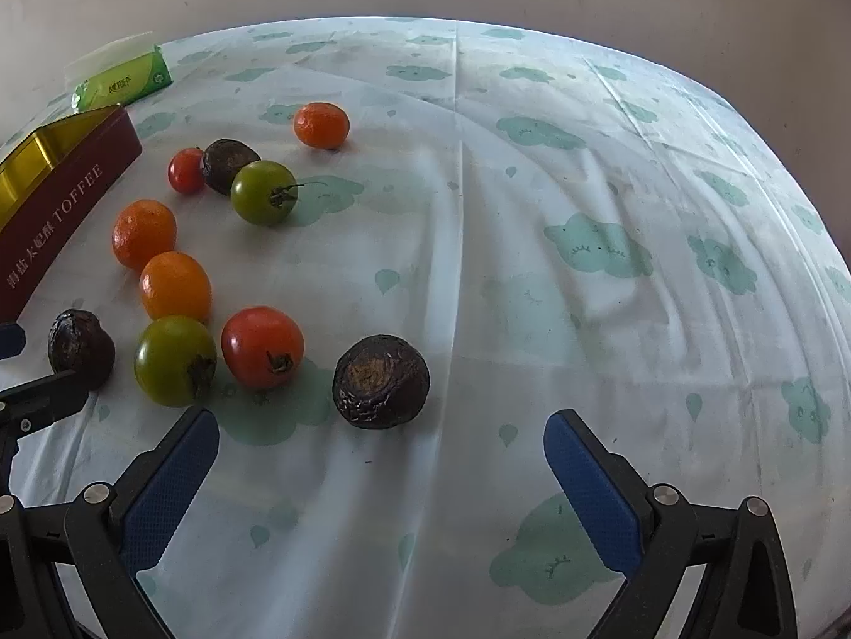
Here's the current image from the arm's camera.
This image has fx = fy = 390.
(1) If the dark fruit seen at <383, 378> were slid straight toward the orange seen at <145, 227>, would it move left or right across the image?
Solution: left
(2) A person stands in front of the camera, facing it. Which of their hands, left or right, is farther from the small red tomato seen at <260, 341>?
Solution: left
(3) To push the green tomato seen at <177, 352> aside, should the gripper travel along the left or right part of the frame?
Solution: left
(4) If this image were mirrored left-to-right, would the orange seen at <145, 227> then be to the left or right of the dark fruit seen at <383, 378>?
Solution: right
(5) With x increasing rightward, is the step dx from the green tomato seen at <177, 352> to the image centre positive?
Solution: yes
